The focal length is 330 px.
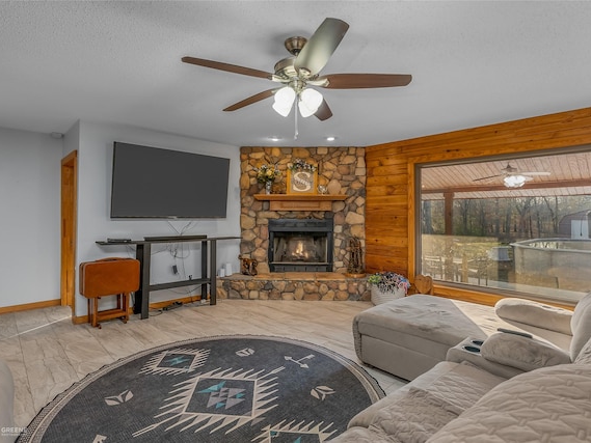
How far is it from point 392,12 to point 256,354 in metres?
2.67

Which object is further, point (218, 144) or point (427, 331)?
point (218, 144)

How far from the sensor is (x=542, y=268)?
375cm

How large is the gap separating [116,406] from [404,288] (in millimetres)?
3535

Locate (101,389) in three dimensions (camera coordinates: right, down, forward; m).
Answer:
(-1.36, 1.18, 2.23)

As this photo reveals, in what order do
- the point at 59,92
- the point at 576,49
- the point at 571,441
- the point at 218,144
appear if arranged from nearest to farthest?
the point at 571,441, the point at 576,49, the point at 59,92, the point at 218,144

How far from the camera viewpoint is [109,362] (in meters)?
2.66

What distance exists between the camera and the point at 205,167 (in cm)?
449

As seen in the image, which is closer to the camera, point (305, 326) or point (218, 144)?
point (305, 326)

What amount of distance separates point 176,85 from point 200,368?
2.30 m

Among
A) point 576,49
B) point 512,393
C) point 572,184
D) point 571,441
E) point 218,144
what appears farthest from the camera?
point 218,144

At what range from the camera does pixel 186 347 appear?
118 inches

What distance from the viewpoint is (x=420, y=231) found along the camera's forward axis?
4.65 meters

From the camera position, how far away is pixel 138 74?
2.40 m

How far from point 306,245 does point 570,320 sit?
11.7 feet

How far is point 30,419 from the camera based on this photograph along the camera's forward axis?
6.24ft

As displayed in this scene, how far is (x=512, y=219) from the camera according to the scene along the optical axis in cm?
395

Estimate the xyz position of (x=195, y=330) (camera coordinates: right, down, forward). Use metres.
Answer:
(-1.07, 1.17, 3.45)

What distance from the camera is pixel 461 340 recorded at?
7.15 ft

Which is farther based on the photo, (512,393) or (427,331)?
(427,331)

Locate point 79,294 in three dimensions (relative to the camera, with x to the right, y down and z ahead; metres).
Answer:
(-2.45, 0.82, 3.60)

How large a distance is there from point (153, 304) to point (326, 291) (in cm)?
239

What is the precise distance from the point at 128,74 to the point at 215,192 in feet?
7.79
